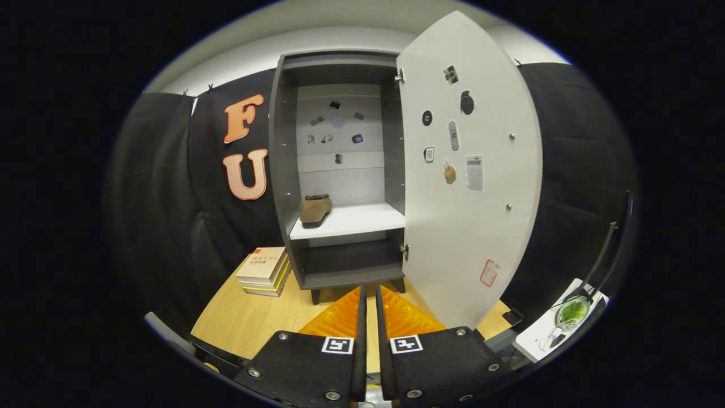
Q: From the shelf at (354, 220), how far is the worktop at (249, 318)?
(A) 55.2 cm
(B) 35.1 cm
(C) 86.9 cm
A: (A)
Q: From this vantage point, how far off is the shelf at (354, 220)?
(A) 55.7 cm
(B) 111.8 cm
(C) 224.4 cm
(D) 450.4 cm
A: (A)
Q: Quick one: depth of the worktop at (249, 318)?
(A) 124.6 cm
(B) 88.0 cm
(C) 43.9 cm
(D) 62.2 cm
A: (C)
Q: the camera and the shoe cabinet at (340, 170) more than 40 cm apart?
(A) Yes
(B) No
A: (A)
Q: Which one's further back, the point at (474, 139) or the point at (417, 177)?
(A) the point at (474, 139)
(B) the point at (417, 177)
A: (B)
Q: Give me the depth of the point at (442, 169).
(A) 20.6 cm
(B) 13.1 cm
(C) 8.3 cm
(D) 32.4 cm
A: (D)
Q: I'd like to know which is nearer the camera: the point at (411, 106) or the point at (456, 157).
(A) the point at (456, 157)
(B) the point at (411, 106)
A: (A)
